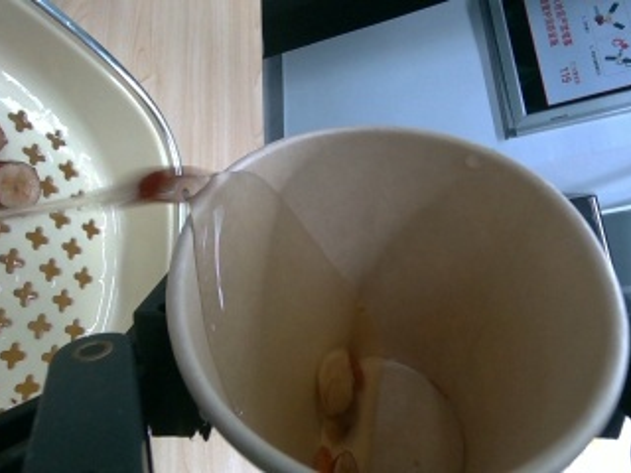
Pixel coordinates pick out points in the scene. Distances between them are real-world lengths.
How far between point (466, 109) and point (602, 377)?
1.541m

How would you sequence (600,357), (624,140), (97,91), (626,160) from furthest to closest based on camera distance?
(626,160)
(624,140)
(97,91)
(600,357)

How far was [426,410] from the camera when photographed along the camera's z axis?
12.4 centimetres

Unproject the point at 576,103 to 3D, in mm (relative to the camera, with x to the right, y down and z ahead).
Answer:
(820, -417, 1306)

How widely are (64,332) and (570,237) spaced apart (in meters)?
0.151

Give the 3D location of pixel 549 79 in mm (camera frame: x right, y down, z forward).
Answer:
(756, -507, 1350)

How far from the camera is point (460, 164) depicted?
94 mm

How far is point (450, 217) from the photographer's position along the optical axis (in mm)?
103

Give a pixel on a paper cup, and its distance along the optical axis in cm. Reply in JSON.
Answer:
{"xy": [405, 306], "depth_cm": 12.9}

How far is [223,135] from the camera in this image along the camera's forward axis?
1.437 ft

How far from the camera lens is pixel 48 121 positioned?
0.498 ft

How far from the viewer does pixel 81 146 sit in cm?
16.1

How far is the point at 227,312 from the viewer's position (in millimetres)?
87

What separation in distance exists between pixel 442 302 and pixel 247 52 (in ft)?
1.557

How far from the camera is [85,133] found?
160mm

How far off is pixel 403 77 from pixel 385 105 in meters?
0.119

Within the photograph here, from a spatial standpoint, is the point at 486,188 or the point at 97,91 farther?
the point at 97,91

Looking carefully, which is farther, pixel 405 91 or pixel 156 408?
pixel 405 91
